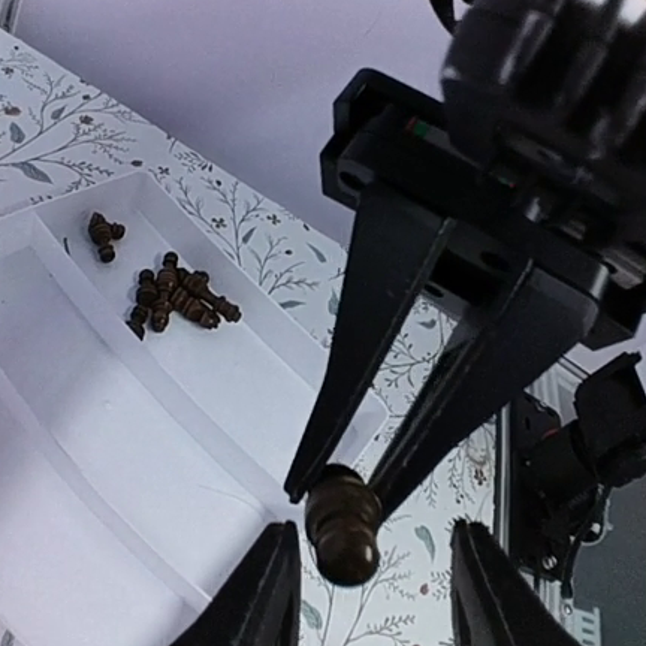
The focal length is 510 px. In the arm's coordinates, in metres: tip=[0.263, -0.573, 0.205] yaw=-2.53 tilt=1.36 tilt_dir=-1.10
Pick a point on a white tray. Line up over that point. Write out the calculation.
White tray: at (35, 426)
Where the gripper would land: (166, 639)
Error right in the picture ≈ -0.097 m
Error up in the picture ≈ 0.081 m
Picture right, in the arm's axes = (cos(yaw), sin(yaw)) = (cos(-2.53), sin(-2.53)) = (-0.819, -0.574)
Picture up, in the arm's axes = (-sin(yaw), cos(yaw)) = (0.574, -0.819)
Move = error right × picture right + error up × picture up = -0.097 × (-0.819, -0.574) + 0.081 × (0.574, -0.819) = (0.126, -0.011) m
New position = tip + move = (0.263, -0.573) + (0.126, -0.011) = (0.389, -0.584) m
Length of the move = √(0.126² + (-0.011)²) = 0.126 m
Lined up before the move (within 0.02 m)? 0.126 ≥ 0.02, so no
